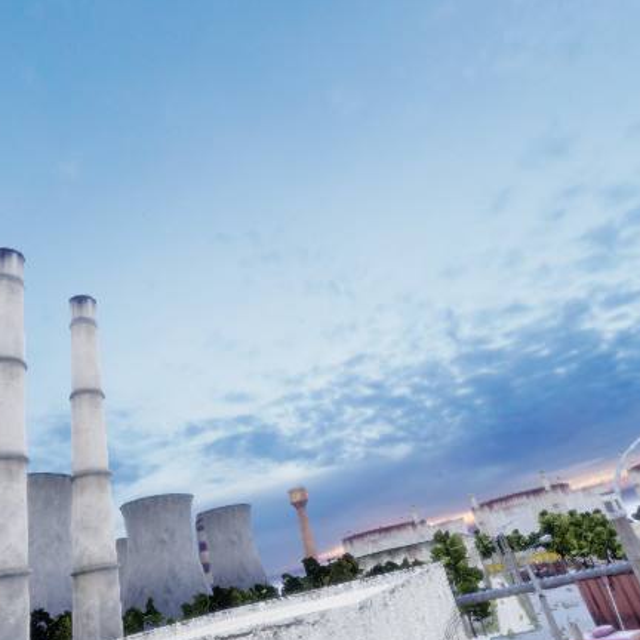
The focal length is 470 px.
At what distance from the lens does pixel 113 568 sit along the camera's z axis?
27676mm

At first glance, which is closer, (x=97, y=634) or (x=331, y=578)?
(x=97, y=634)

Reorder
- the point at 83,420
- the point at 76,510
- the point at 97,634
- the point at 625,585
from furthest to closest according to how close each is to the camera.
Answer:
the point at 83,420 > the point at 76,510 > the point at 97,634 > the point at 625,585

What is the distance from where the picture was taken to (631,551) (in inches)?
307

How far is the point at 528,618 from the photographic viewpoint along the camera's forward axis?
162 ft

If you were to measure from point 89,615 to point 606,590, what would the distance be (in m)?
28.3

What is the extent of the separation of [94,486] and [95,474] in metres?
0.82

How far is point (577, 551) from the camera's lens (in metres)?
74.5

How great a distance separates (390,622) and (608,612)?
1681cm

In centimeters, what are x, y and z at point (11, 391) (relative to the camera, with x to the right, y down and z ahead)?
(-1834, 440, 2631)

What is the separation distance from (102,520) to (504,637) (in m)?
38.9

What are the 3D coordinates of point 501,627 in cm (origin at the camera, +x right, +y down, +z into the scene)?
(1917, 3310, 4848)

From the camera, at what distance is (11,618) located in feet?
66.7

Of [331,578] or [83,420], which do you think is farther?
[331,578]

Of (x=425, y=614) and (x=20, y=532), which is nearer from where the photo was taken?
(x=425, y=614)

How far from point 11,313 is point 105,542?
1594 cm

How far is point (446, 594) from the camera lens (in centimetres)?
2867

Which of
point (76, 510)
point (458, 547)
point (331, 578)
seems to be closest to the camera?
point (76, 510)

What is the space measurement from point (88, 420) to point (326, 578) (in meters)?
25.9

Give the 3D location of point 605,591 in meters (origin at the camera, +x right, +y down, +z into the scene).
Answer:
(14.05, 13.69, 23.21)

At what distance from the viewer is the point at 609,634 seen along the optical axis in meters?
20.5

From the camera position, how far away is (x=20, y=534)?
22.7 metres

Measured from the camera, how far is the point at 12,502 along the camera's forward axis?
23.1 metres
